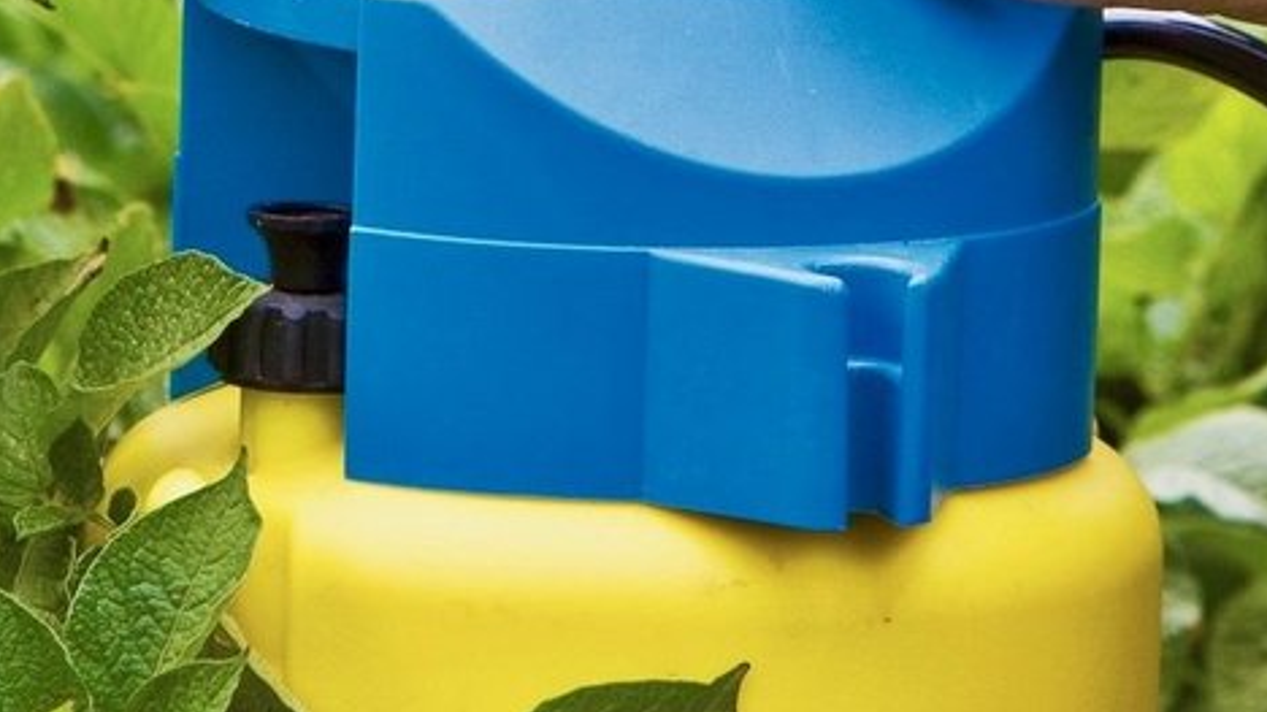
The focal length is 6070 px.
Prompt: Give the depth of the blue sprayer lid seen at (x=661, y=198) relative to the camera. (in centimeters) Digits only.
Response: 110.9

